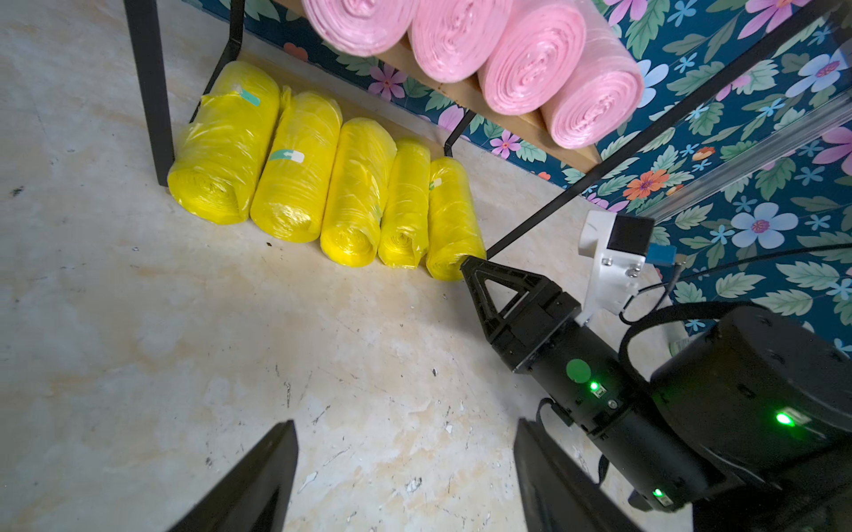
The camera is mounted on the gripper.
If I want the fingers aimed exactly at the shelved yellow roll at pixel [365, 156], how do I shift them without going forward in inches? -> Go 1.7 inches left and 2.0 inches up.
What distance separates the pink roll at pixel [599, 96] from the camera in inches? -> The camera is 6.4 inches from the pink roll at pixel [599, 96].
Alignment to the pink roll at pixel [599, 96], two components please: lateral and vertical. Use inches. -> You'd go 4.0 inches right and 3.7 inches up.
